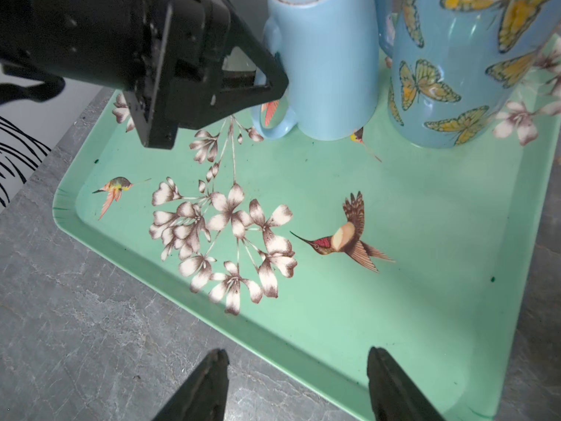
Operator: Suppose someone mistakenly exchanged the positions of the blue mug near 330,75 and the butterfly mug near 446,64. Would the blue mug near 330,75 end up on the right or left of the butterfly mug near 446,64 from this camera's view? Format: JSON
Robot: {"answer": "right"}
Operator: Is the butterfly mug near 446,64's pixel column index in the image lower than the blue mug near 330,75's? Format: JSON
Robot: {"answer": "no"}
